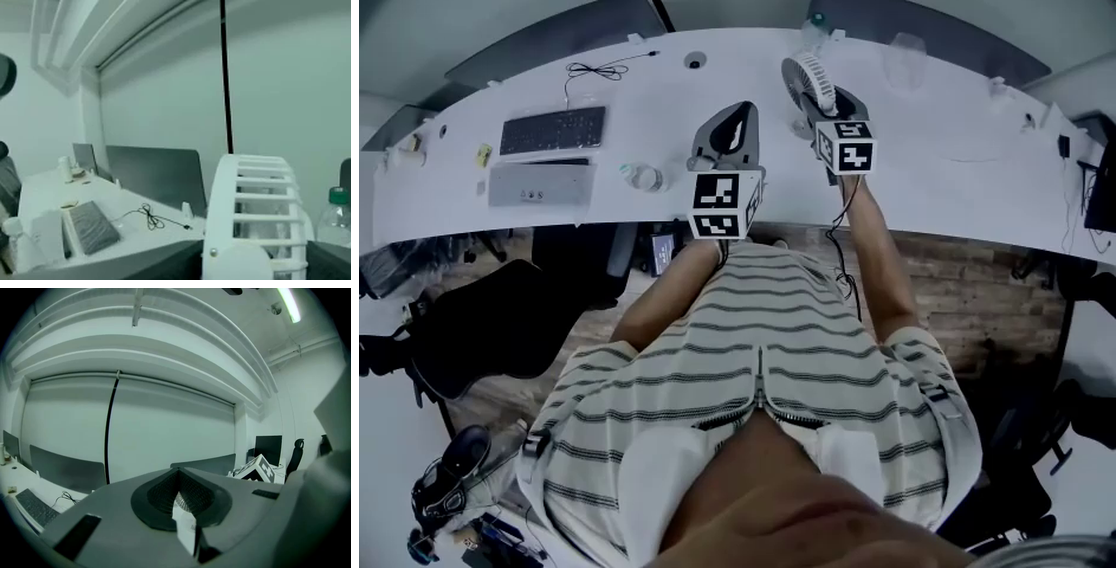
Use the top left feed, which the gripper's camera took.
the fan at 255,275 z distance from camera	5.7 cm
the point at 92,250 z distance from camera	55.8 cm
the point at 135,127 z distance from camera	155.0 cm
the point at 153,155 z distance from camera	77.8 cm
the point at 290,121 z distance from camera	58.5 cm
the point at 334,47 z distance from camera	42.8 cm
